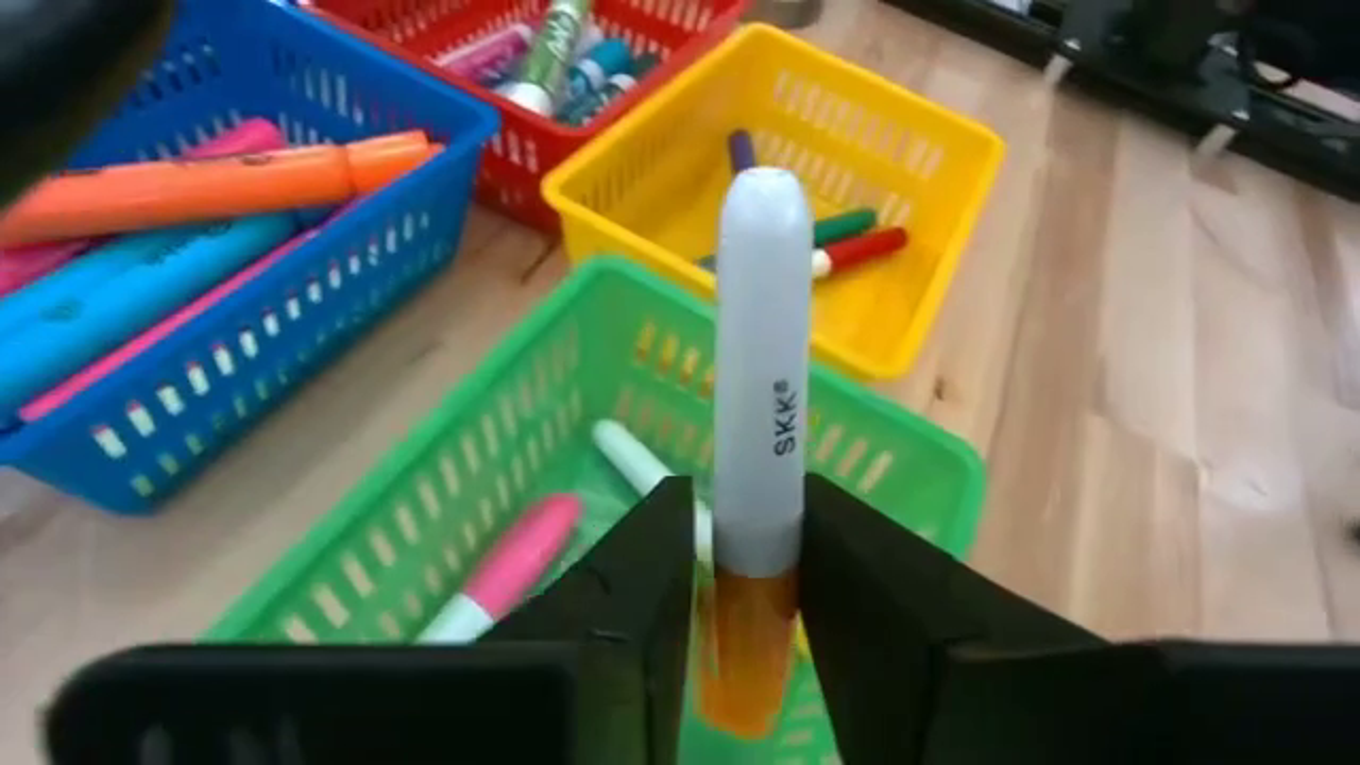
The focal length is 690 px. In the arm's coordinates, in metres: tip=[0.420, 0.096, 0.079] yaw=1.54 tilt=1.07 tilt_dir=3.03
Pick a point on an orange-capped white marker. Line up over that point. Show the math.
Orange-capped white marker: at (759, 428)
Going straight down, the gripper lands at: (748, 508)
Error right in the image ~ -0.005 m
Error up in the image ~ -0.005 m (as if seen from straight overhead; perspective puts the point's pixel above the landing spot)
Image right, in the arm's axes = (cos(yaw), sin(yaw)) = (cos(1.54), sin(1.54)) = (0.031, 1.000)
Image up, in the arm's axes = (-sin(yaw), cos(yaw)) = (-1.000, 0.031)
Move = error right * image right + error up * image up = -0.005 * (0.031, 1.000) + (-0.005) * (-1.000, 0.031) = (0.005, -0.005) m
Goal = tip + move = (0.420, 0.096) + (0.005, -0.005) = (0.425, 0.091) m
Length of the move = sqrt(0.005**2 + (-0.005)**2) = 0.007 m
Lined up to begin with (within 0.02 m)? 0.007 < 0.02, so yes
